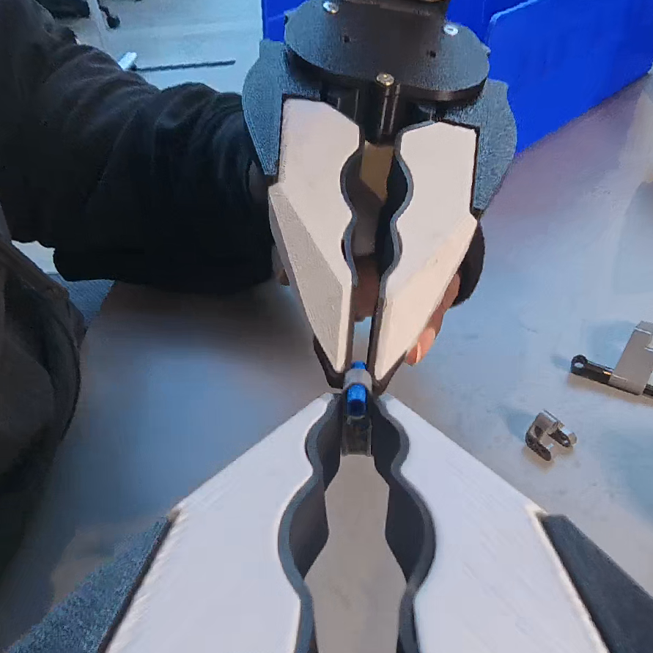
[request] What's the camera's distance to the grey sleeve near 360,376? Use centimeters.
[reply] It's 15.5 cm away.
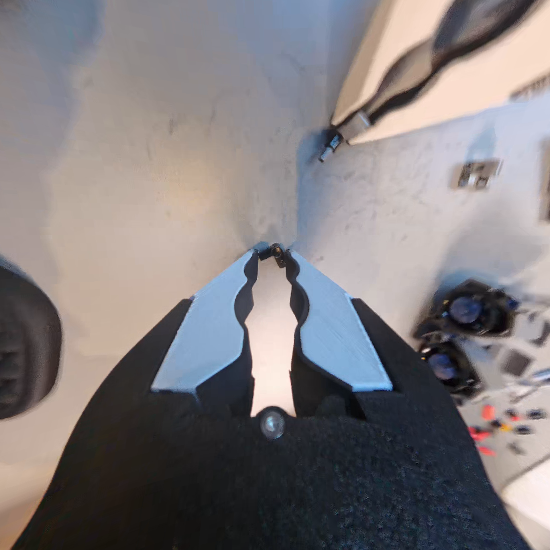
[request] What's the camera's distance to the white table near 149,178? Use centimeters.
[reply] It's 13.6 cm away.
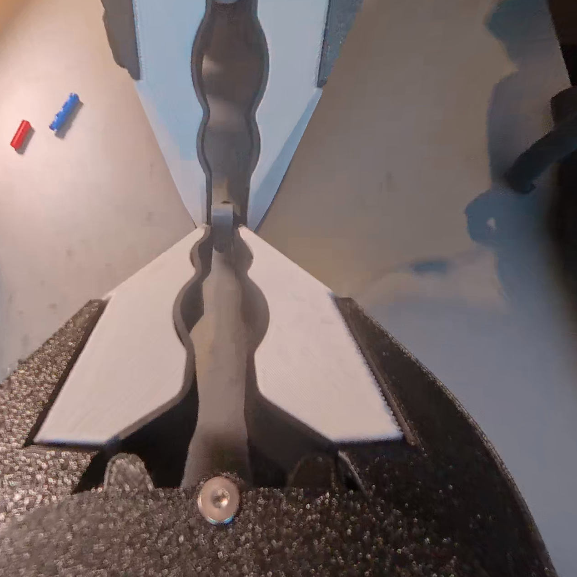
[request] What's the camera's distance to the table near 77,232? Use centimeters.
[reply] It's 15.6 cm away.
